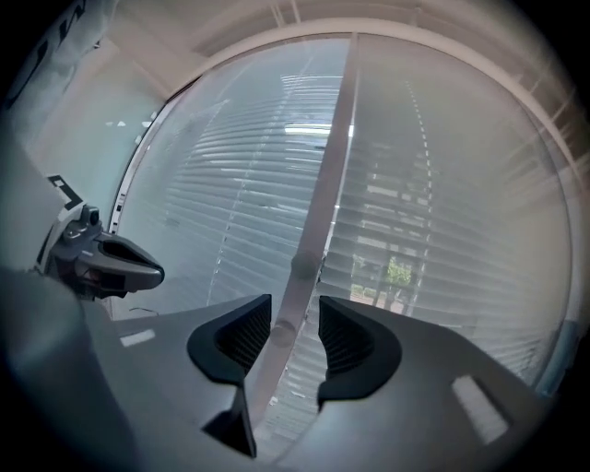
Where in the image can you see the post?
(318, 204)

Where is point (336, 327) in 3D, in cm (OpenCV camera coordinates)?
(2.5, 5.8, 7.4)

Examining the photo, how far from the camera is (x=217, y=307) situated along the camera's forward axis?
69 mm

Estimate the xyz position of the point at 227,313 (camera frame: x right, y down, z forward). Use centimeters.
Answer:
(-3.7, 4.4, 6.5)

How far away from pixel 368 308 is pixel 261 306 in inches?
2.69

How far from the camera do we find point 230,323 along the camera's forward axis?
0.186ft

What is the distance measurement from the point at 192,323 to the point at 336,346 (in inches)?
3.22

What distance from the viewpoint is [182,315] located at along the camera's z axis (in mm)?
53

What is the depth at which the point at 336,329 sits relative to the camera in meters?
0.073

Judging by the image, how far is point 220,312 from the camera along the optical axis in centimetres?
6.5

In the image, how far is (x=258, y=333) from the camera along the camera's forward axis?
0.080 meters

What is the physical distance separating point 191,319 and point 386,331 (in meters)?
0.093

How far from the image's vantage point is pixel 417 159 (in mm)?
162

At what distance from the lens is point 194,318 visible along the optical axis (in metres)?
0.054

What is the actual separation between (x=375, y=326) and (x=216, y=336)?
0.239ft
